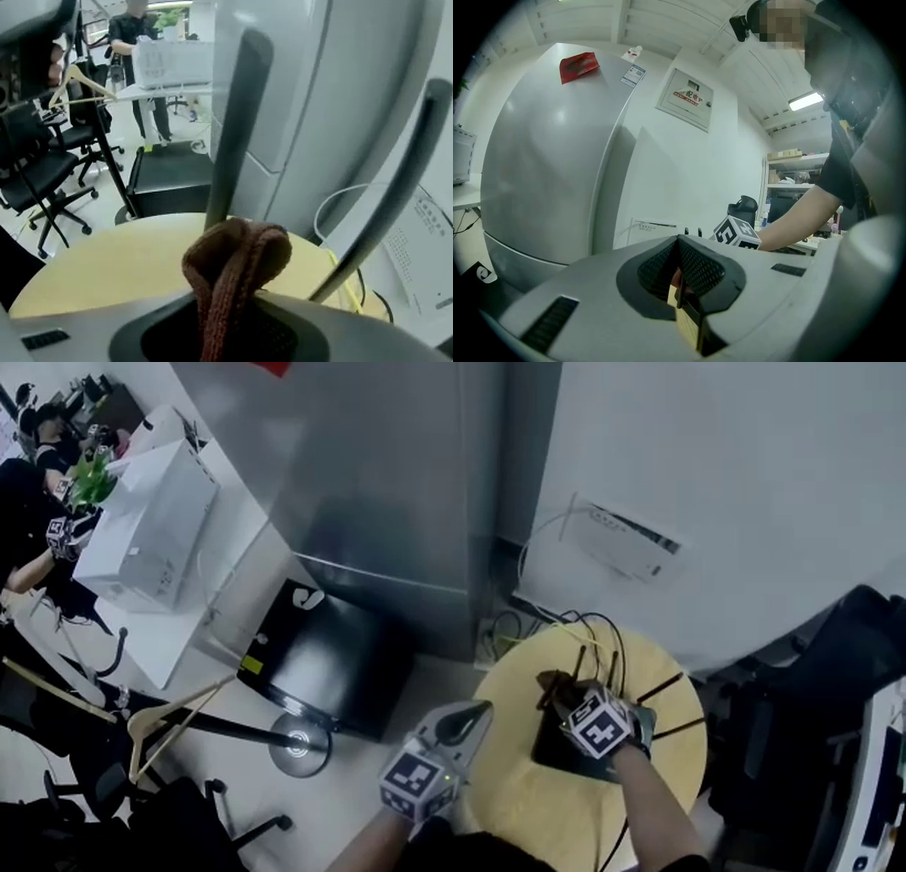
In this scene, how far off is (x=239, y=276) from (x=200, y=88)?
0.98 meters

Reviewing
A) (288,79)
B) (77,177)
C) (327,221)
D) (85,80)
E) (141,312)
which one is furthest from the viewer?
(77,177)

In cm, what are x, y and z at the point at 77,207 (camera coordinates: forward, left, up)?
(108.1, 123.7, -18.4)

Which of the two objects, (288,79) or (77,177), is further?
(77,177)

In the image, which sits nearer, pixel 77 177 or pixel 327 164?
pixel 327 164

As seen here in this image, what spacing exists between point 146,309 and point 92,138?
1.59m

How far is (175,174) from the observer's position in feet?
2.36

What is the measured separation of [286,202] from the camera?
0.56m

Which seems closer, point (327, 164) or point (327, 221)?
point (327, 164)

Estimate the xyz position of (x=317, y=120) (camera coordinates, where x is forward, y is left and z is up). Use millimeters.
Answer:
(372, -218, 148)

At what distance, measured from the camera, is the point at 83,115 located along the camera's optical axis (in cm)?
130.6

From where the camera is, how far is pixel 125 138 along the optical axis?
6.708 feet

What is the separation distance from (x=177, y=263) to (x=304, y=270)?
0.17 meters

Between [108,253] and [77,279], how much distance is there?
5.7 centimetres

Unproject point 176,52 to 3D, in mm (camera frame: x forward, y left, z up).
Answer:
(764, 255, 688)

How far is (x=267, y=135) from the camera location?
40.3cm

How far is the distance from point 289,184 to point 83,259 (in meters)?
0.52

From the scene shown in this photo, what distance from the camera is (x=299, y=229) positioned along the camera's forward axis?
0.81 meters

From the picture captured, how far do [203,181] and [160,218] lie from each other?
0.45 metres

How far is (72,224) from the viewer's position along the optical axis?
950 mm

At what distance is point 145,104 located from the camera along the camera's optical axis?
3.159 ft

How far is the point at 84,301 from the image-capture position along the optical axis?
13.2cm

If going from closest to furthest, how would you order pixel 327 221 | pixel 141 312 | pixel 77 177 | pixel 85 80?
pixel 141 312 < pixel 85 80 < pixel 327 221 < pixel 77 177
